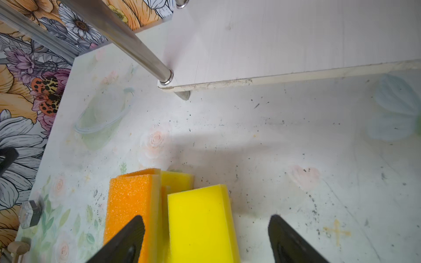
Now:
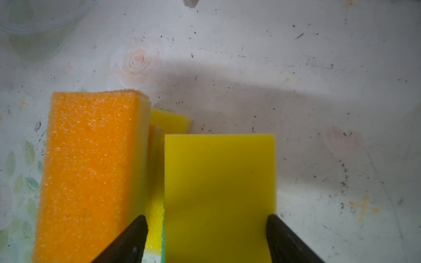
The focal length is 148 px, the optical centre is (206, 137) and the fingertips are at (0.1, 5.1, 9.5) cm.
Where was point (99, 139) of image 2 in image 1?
[132, 202]
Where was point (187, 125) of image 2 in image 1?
[190, 179]
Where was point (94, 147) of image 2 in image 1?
[130, 207]
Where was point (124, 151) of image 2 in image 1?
[145, 208]
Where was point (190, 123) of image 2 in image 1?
[192, 177]
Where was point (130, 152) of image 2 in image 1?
[148, 208]
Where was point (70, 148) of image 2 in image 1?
[118, 210]
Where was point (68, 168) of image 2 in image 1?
[117, 221]
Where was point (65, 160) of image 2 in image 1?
[116, 217]
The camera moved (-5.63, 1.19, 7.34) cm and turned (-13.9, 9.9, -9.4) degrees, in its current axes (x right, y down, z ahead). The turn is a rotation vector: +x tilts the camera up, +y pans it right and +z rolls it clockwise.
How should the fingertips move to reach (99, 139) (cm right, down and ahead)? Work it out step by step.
Same point in image 1: (132, 202)
Lens distortion: small, but non-square pixels can throw off triangulation
Estimated depth ≈ 9.8 cm
Right of the camera = (x - centre x) × depth / focal length = (99 - 206) × 9.8 / 148 = -7.1 cm
Down from the camera = (y - centre y) × depth / focal length = (139 - 137) × 9.8 / 148 = 0.1 cm
From the fingertips = (right, down, depth) - fingertips = (-7.1, 0.1, 9.8) - (0.1, 5.1, 9.5) = (-7.2, -5.0, 0.3) cm
Would closing now pinch that exact spot? no
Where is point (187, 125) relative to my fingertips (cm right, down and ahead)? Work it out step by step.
Same point in image 1: (190, 179)
Lens distortion: small
Corrected for the turn = (190, 179) rotated by (13.9, -9.9, 9.4) degrees = (161, 138)
Shift in x = 161 - 187 = -26 px
Pixels from centre = 161 - 206 = -45 px
Depth = (focal length × move right - pixels from centre × move ahead) / shift = (148 × (-5.63) - (-45) × 7.34) / (-26) = (-833.24 - (-330.3)) / (-26) = -502.94 / (-26) = 19.3 cm
Right of the camera = (x - centre x) × depth / focal length = (187 - 206) × 19.3 / 148 = -2.5 cm
Down from the camera = (y - centre y) × depth / focal length = (125 - 137) × 19.3 / 148 = -1.6 cm
From the fingertips = (right, down, depth) - fingertips = (-2.5, -1.6, 19.3) - (0.1, 5.1, 9.5) = (-2.6, -6.7, 9.8) cm
Would closing now pinch that exact spot? no
